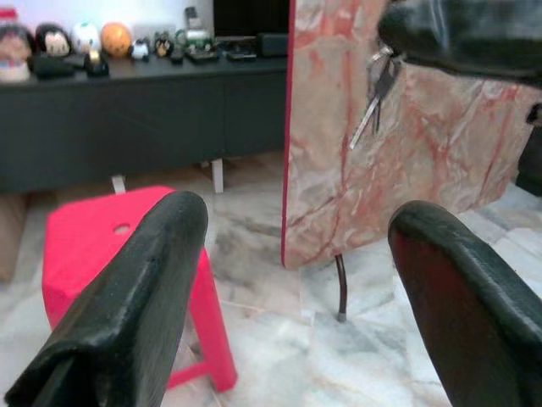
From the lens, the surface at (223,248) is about 125.7 centimetres away.
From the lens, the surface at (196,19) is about 139.0 centimetres away.
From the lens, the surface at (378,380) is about 86.5 centimetres away.
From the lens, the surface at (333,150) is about 73.8 centimetres away.
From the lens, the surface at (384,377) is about 87.2 centimetres away.
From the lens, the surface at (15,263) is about 113.9 centimetres away.
